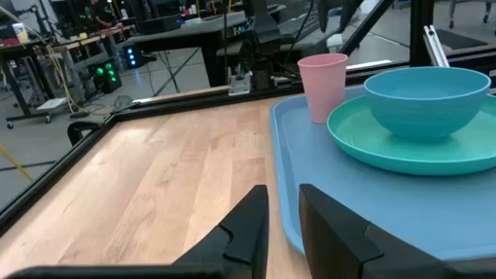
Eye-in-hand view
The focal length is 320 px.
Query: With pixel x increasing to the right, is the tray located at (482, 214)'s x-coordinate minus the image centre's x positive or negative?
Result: positive
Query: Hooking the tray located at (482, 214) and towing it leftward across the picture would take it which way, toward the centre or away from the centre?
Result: toward the centre
